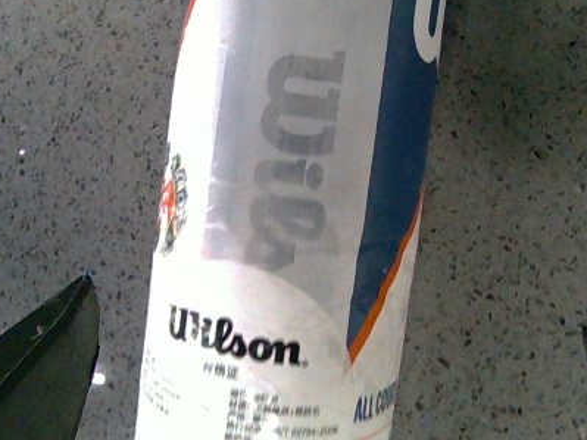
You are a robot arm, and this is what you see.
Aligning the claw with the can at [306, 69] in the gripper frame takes 3 millimetres left and 26 millimetres up.
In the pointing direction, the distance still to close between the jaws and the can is 40 millimetres.
